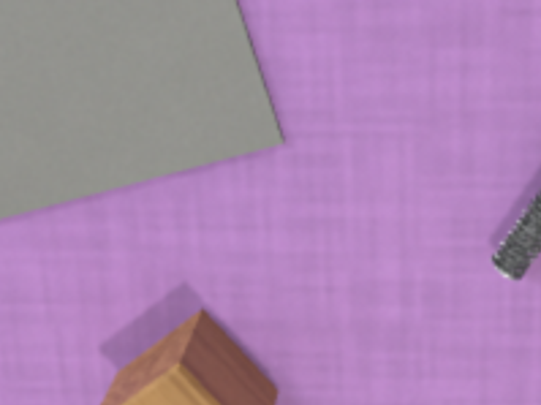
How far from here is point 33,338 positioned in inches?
15.82

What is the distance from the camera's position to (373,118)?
358mm

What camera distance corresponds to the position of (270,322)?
0.388 m

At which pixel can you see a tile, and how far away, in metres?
[61,14], 0.356 metres

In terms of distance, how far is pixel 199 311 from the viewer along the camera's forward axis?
1.271ft
